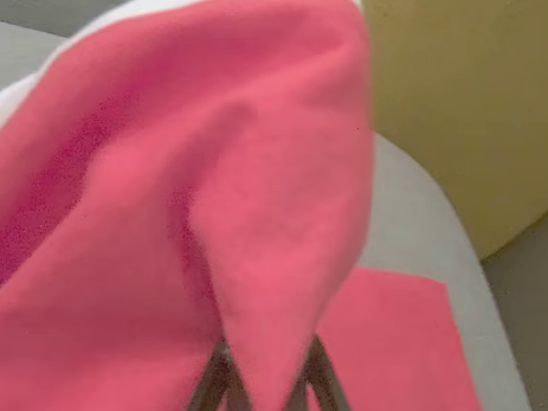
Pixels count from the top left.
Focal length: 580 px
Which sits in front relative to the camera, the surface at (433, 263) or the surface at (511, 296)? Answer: the surface at (433, 263)
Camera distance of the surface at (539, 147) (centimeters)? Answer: approx. 49.4 cm
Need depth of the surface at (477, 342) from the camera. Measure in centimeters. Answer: approx. 31.8 cm
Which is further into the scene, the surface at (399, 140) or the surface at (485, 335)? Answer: the surface at (399, 140)
